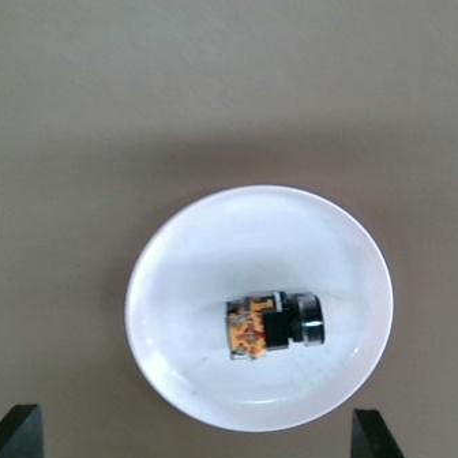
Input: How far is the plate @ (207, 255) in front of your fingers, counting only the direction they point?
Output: 20.9 centimetres ahead.
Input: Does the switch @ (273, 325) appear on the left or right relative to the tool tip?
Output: Easy: right.
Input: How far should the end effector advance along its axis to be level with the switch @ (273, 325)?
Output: 18.9 centimetres from the fingertips.
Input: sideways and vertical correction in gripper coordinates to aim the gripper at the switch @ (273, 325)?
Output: It's 3.7 centimetres right and 2.6 centimetres down.
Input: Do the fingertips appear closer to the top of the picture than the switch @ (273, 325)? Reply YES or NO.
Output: NO.
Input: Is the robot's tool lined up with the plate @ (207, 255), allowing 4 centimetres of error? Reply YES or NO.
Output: YES
